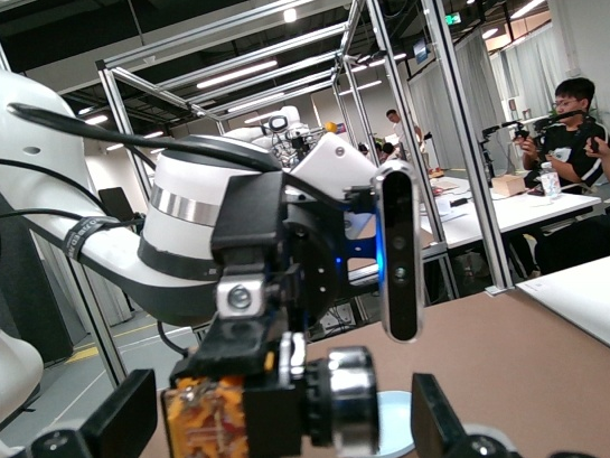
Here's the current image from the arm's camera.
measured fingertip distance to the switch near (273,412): 2.3 centimetres
